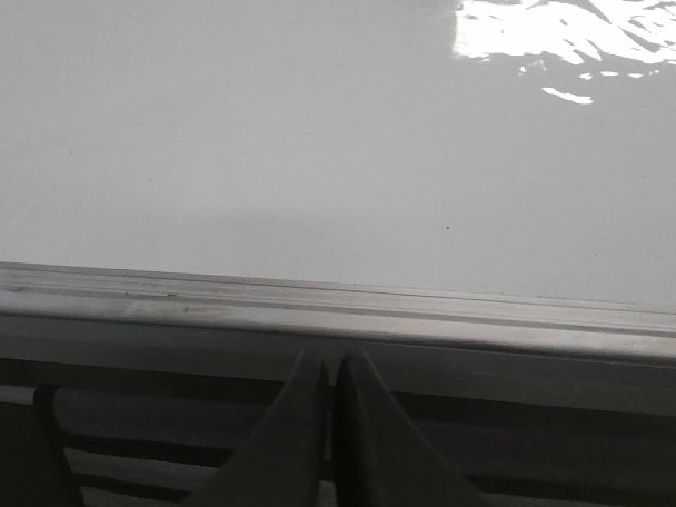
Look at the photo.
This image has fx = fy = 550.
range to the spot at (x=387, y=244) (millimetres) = 208
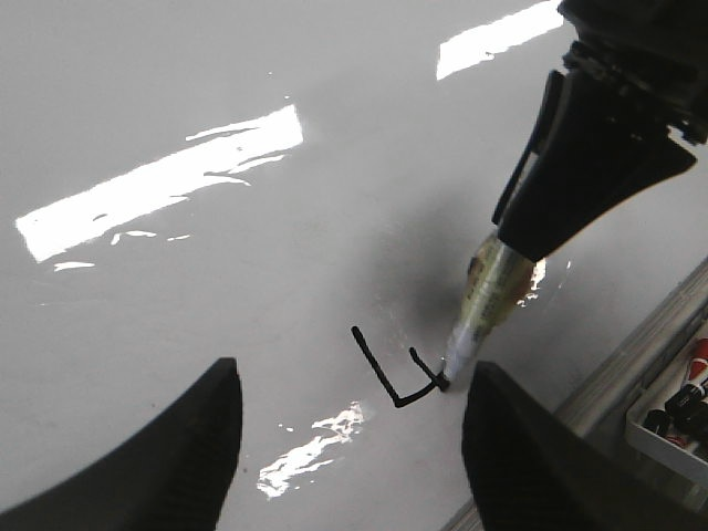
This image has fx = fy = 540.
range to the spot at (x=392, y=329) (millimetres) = 268
